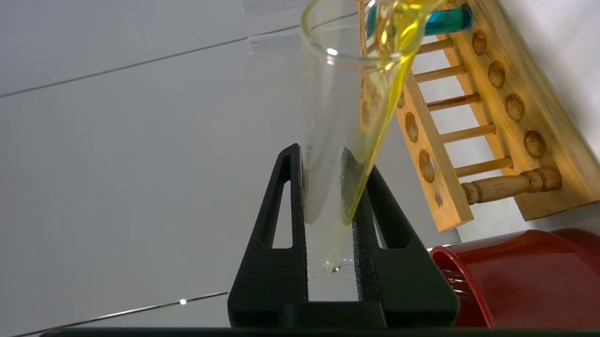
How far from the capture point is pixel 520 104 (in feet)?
0.692

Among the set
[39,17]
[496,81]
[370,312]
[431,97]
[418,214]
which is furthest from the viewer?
[39,17]

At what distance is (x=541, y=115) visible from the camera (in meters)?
0.191

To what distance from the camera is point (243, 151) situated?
46.1 centimetres

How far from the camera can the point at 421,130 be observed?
19.7cm

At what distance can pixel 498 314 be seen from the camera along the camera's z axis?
0.160m

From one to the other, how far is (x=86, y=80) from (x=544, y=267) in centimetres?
66.5

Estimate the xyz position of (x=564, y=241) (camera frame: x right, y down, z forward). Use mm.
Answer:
(164, 46, 184)

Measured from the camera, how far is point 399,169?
41.4 cm

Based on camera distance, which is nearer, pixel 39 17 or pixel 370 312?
pixel 370 312

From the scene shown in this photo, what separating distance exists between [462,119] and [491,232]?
11.7cm

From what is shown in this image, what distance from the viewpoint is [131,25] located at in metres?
0.559

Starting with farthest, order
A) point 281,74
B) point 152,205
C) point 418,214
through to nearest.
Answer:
point 281,74
point 152,205
point 418,214

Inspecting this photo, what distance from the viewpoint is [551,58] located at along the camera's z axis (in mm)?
188

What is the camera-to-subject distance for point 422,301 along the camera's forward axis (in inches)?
2.64

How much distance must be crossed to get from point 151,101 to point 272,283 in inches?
20.31

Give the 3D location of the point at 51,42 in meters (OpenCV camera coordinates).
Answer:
(-0.458, -0.231, 0.558)

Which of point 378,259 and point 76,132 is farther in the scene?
point 76,132

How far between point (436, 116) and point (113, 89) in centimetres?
51.7

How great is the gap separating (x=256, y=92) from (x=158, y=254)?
0.285 m

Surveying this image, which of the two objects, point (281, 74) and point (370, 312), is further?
point (281, 74)

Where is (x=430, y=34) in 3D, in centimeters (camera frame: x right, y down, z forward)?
(11.1, -11.0, 25.0)

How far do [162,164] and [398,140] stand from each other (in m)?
0.357
